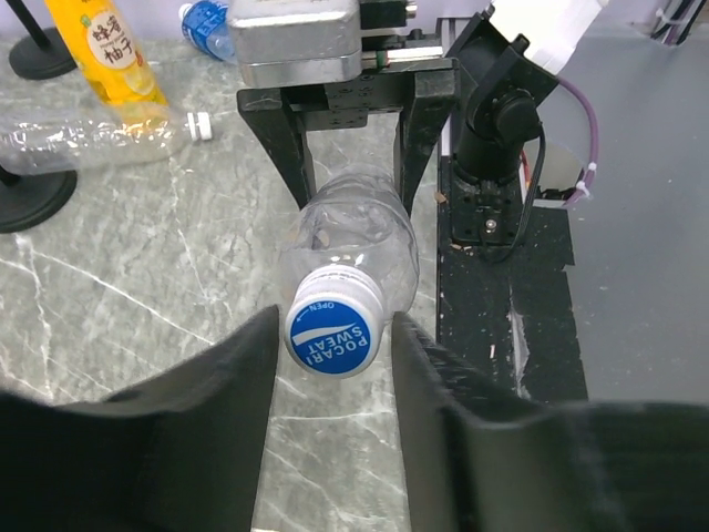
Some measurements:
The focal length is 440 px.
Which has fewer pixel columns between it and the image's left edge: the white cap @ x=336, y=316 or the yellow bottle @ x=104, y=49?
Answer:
the yellow bottle
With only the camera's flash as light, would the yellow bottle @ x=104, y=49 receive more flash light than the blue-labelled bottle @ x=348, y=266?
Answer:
no
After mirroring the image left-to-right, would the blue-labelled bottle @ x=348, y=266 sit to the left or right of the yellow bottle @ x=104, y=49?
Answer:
left
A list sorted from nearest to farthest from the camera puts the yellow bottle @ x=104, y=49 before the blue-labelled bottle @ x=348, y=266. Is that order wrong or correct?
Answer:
wrong
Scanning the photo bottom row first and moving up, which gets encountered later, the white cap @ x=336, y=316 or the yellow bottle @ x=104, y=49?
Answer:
the yellow bottle
